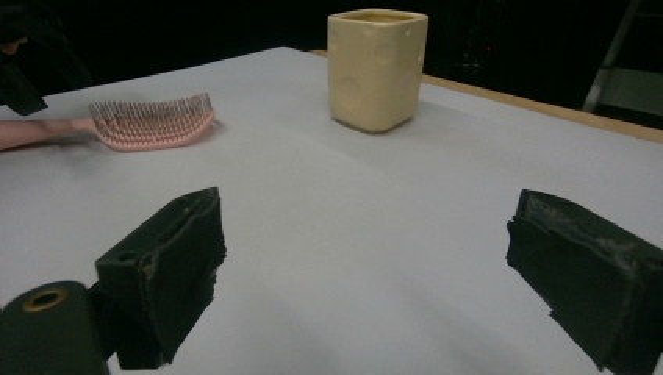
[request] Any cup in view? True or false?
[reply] true
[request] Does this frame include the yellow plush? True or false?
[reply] false
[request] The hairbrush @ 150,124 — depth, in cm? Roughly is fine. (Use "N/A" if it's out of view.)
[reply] 36 cm
